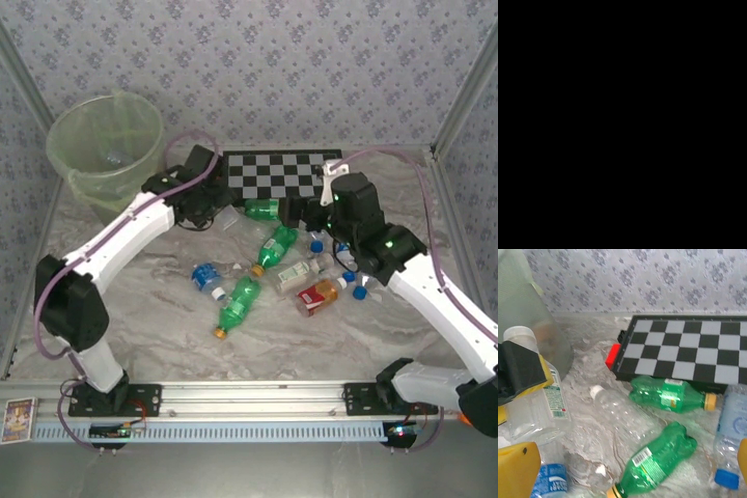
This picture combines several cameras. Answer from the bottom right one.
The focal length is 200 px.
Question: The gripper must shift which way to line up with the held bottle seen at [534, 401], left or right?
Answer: Should be left.

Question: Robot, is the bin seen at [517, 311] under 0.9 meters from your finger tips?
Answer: Yes

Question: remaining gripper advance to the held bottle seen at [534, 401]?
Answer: Roughly 123 millimeters.

